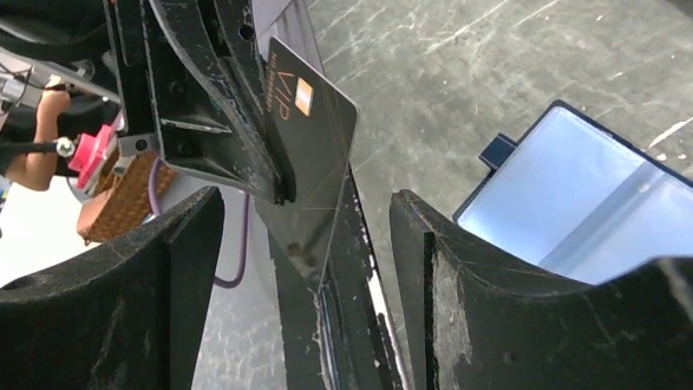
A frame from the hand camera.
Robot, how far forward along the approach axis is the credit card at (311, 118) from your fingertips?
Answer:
Roughly 2.0 centimetres
